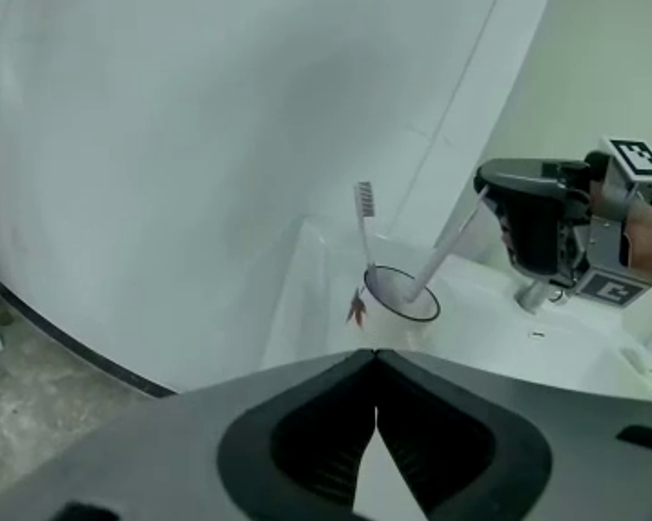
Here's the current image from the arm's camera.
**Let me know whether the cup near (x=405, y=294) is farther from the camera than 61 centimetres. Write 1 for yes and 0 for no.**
0

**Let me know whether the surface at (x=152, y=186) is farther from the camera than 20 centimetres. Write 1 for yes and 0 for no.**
1

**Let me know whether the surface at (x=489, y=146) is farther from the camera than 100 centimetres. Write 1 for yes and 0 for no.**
0

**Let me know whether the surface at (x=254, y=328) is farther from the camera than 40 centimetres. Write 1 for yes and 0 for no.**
1

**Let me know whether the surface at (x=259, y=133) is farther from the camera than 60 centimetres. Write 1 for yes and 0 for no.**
0

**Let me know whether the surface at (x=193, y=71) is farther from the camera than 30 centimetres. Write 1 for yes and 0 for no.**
1

